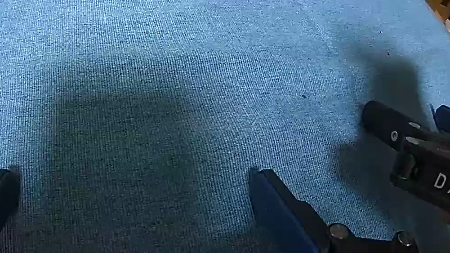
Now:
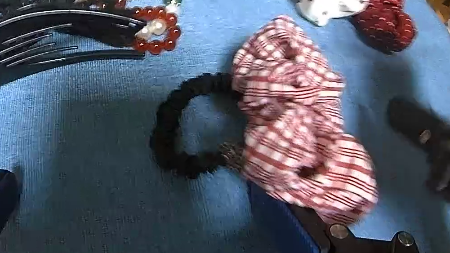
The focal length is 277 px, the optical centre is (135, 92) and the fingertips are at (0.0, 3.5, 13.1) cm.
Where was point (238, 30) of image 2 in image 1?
[242, 37]
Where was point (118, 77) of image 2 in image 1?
[116, 84]
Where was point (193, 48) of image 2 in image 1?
[197, 57]
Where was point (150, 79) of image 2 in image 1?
[152, 90]
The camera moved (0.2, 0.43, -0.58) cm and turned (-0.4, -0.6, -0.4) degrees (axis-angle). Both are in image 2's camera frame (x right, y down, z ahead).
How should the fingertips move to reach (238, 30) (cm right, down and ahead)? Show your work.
Match in image 1: (242, 37)
Lens distortion: small
With the camera's turn undone = (242, 37) rotated by (0.4, 0.6, 0.4) degrees = (246, 36)
Shift in x = 246 - 238 = 8 px, too small to triangulate
Depth by eye ~ 16.4 cm
Right of the camera ~ 6.5 cm
Down from the camera ~ -3.9 cm
From the fingertips = (right, down, depth) - fingertips = (6.5, -3.9, 16.4) - (0.0, 3.5, 13.1) = (6.5, -7.4, 3.3) cm
If I closed now, would that point be between the fingertips? no
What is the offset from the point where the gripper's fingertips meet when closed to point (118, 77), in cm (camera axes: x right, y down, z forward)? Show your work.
Match in image 1: (116, 84)
Lens distortion: small
With the camera's turn undone = (116, 84) rotated by (0.4, 0.6, 0.4) degrees = (119, 82)
Shift in y = 82 - 77 = 5 px, too small to triangulate
Depth by eye ~ 14.4 cm
Right of the camera = (x - centre x) * depth / focal length = (118 - 135) * 14.4 / 277 = -0.9 cm
Down from the camera = (y - centre y) * depth / focal length = (77 - 92) * 14.4 / 277 = -0.8 cm
From the fingertips = (right, down, depth) - fingertips = (-0.9, -0.8, 14.4) - (0.0, 3.5, 13.1) = (-0.9, -4.3, 1.3) cm
If I closed now, would that point be between the fingertips? no
